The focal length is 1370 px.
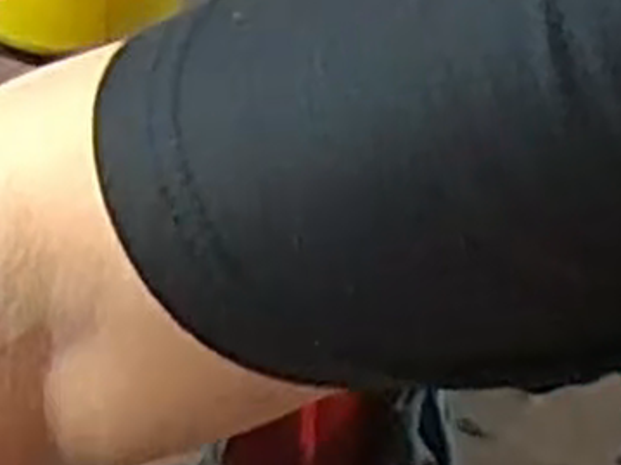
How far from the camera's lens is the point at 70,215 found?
256 mm

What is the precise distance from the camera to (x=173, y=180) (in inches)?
9.69

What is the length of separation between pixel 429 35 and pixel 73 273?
0.269 ft

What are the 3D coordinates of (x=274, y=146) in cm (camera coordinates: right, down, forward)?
(-0.7, -1.5, 24.2)

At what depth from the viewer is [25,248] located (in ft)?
0.854

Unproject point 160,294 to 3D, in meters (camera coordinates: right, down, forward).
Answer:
(-0.028, 0.012, 0.254)

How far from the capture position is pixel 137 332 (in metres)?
0.263

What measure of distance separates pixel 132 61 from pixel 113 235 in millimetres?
37

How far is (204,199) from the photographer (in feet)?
0.798

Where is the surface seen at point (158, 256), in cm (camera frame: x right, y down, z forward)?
(-2.8, 0.4, 24.9)

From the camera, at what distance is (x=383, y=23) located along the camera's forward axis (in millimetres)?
237

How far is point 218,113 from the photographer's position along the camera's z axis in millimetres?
247

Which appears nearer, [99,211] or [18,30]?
[99,211]

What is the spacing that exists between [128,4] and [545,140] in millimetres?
356

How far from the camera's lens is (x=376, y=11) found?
0.786 feet

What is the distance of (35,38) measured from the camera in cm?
55.2

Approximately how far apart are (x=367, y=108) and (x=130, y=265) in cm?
5.4

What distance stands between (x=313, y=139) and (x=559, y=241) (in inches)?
1.78

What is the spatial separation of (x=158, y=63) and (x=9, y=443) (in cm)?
8.3

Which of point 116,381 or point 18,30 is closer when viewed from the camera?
point 116,381
